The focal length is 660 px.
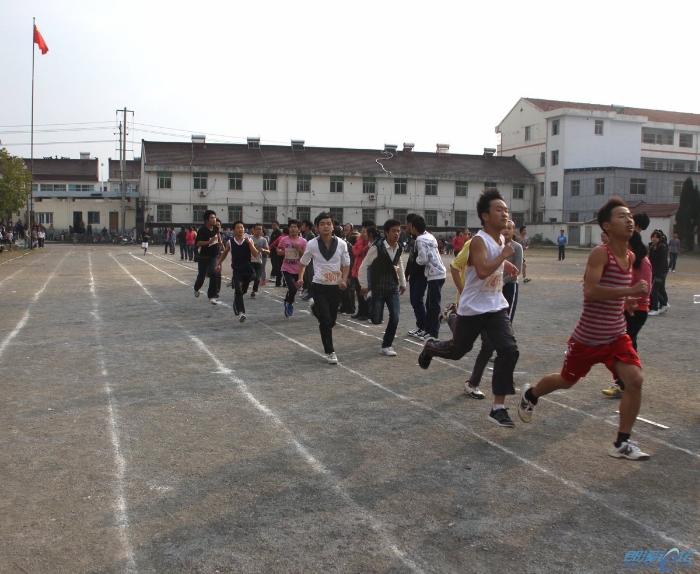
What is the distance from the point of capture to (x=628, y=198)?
55.7 m

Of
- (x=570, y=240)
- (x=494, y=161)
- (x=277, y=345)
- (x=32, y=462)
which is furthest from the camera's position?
(x=494, y=161)

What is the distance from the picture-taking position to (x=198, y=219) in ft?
188

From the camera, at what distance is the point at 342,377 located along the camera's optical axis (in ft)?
24.0

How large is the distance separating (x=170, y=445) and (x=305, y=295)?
11.1 metres

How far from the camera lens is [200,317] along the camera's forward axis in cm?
1227

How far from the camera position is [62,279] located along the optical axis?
20672 mm

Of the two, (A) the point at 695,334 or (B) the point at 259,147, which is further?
(B) the point at 259,147

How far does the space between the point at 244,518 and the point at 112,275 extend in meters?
20.5

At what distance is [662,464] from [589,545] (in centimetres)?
154

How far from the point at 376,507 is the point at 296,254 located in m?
9.73

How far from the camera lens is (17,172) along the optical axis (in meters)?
38.7

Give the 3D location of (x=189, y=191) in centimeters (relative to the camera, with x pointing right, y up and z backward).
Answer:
(-1382, 820, -5694)

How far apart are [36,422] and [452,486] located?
3521 millimetres

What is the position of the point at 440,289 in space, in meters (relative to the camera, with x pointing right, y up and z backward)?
(1.31, -0.04, -9.61)

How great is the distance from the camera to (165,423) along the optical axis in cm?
552

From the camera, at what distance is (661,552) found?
3355 mm

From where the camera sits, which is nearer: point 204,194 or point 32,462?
point 32,462

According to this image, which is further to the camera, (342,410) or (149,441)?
(342,410)

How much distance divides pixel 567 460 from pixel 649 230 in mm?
50547

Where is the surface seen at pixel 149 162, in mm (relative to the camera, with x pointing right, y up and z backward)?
(-17292, 10748, -57156)

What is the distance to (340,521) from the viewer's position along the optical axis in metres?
3.67

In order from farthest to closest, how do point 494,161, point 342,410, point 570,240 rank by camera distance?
point 494,161
point 570,240
point 342,410
